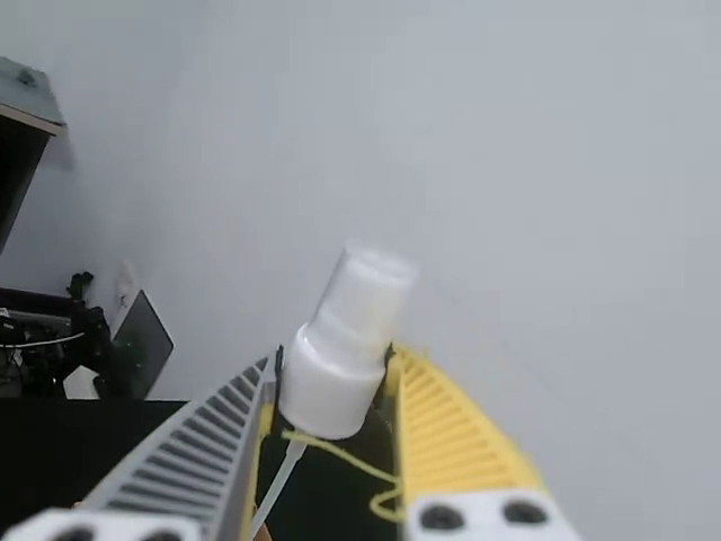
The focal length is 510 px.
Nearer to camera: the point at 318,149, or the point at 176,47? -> point at 318,149
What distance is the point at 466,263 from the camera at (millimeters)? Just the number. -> 454
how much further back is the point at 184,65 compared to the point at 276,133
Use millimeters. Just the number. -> 118
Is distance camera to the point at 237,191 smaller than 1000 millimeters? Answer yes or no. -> Yes.
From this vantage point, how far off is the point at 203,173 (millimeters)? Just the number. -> 691
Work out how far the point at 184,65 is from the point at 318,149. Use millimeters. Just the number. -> 296
